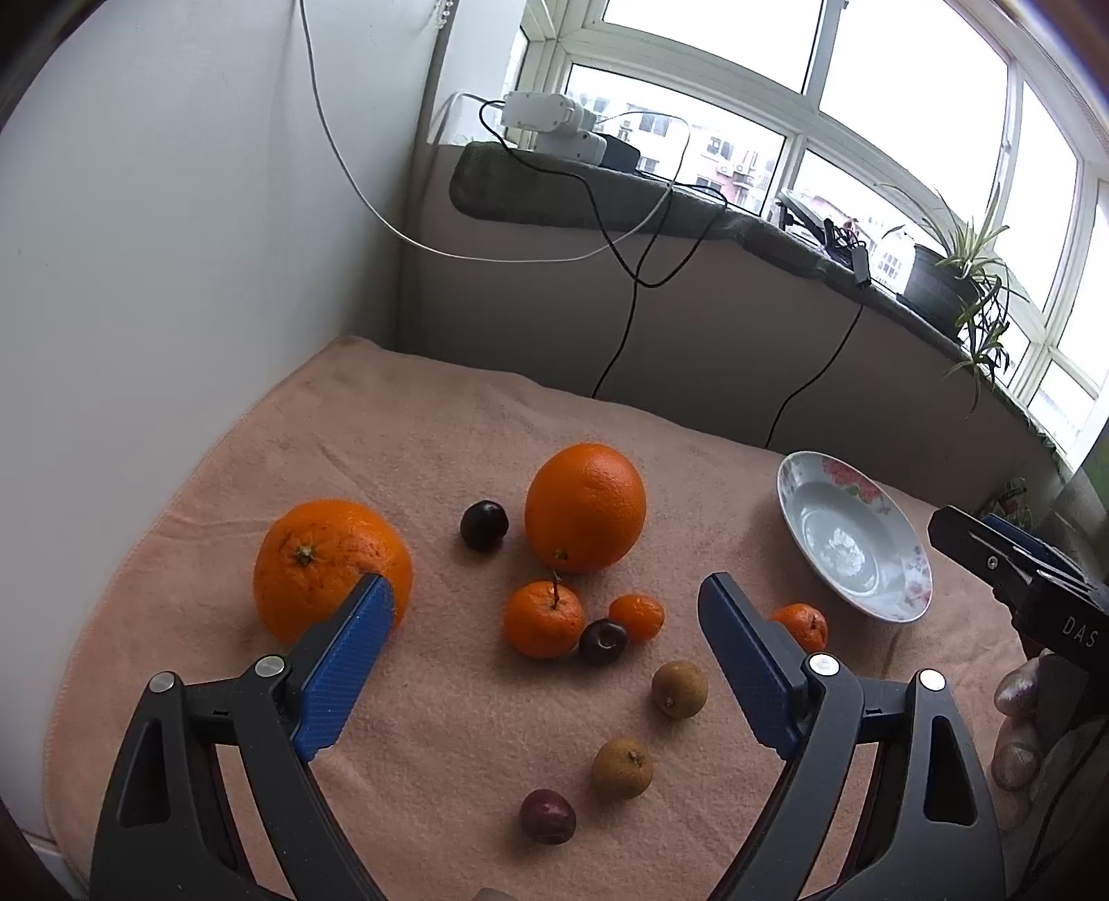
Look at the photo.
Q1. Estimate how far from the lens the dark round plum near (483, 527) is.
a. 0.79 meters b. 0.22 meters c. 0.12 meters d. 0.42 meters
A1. b. 0.22 meters

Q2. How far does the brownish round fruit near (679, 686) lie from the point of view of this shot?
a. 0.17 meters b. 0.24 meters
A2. a. 0.17 meters

